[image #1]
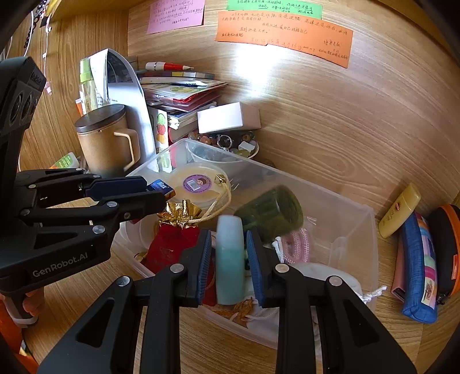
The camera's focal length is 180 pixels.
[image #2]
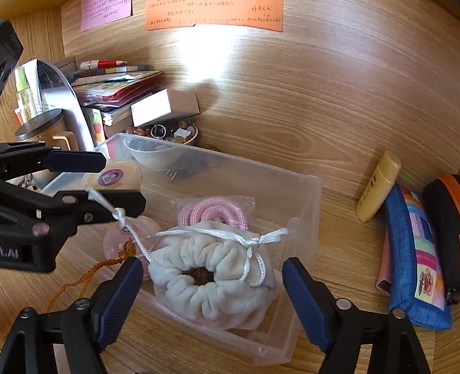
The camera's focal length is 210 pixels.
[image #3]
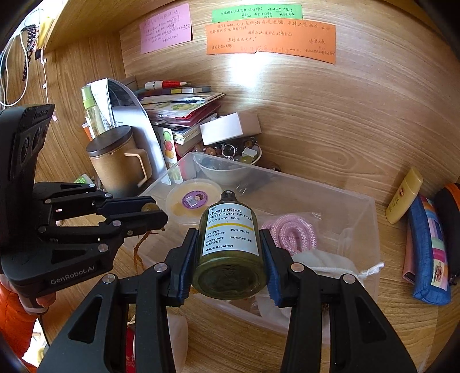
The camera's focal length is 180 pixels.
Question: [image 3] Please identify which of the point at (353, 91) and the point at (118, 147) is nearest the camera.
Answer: point at (353, 91)

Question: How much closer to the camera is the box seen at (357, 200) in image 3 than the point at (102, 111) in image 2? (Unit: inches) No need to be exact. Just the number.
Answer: 3

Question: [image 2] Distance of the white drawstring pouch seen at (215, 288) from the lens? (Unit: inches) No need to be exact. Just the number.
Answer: 3

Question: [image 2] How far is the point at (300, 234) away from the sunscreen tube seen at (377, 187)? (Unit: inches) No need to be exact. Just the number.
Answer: 5

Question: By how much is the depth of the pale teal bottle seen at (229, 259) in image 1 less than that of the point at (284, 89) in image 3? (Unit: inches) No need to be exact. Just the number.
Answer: 5

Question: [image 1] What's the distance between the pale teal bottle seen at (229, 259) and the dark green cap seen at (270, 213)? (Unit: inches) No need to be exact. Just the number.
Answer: 2

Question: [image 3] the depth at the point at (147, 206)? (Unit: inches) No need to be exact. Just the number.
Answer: 6

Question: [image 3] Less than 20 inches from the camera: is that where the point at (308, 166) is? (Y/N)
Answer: Y.

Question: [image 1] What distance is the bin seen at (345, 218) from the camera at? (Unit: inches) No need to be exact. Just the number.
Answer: 7

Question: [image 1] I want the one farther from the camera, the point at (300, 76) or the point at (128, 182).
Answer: point at (300, 76)

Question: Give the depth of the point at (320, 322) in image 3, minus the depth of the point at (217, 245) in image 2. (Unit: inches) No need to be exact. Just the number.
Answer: -2

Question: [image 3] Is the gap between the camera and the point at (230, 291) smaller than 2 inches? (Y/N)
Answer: N.

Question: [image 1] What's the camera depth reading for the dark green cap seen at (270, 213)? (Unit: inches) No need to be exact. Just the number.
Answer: 5

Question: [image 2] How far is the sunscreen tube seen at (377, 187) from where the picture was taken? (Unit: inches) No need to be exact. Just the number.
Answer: 9

